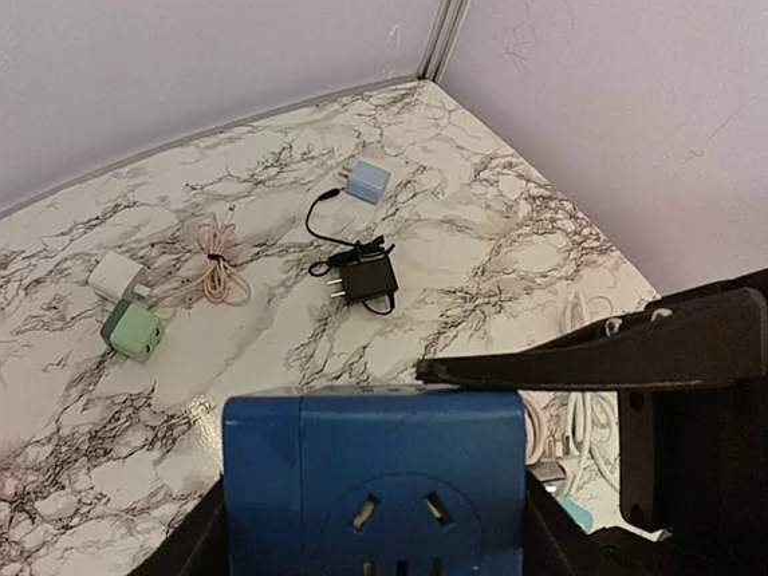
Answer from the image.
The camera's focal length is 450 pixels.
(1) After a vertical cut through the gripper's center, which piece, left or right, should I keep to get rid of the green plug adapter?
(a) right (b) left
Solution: a
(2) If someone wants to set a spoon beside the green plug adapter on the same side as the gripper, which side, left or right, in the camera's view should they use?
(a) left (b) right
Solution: b
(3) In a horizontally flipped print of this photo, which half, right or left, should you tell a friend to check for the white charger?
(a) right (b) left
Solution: a
